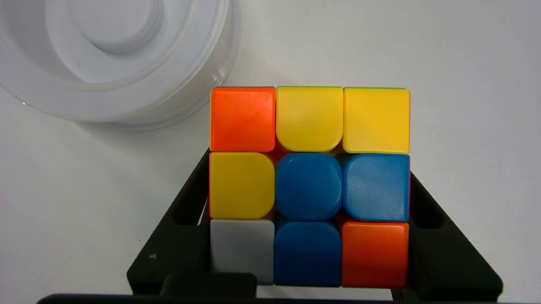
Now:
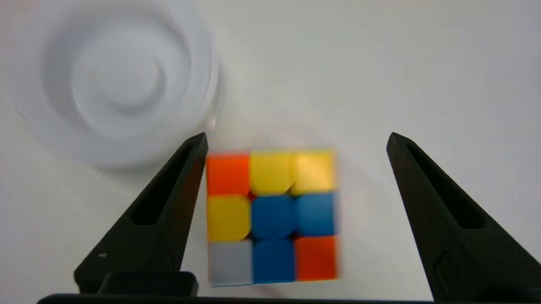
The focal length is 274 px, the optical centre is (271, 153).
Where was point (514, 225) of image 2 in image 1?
out of view
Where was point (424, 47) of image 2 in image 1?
out of view
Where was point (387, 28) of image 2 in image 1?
out of view
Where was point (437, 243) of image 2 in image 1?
on the gripper
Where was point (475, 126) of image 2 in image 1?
out of view
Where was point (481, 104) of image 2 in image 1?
out of view
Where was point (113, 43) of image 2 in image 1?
out of view
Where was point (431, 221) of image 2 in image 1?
on the gripper
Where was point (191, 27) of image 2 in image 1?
out of view
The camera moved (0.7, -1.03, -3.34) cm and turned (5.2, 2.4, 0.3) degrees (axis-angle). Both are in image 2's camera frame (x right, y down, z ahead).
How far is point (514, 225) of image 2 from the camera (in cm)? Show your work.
In image 1: out of view, so can't triangulate
Estimated depth ≈ 19.5 cm
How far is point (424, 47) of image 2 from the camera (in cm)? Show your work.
In image 1: out of view, so can't triangulate
Estimated depth ≈ 21.1 cm
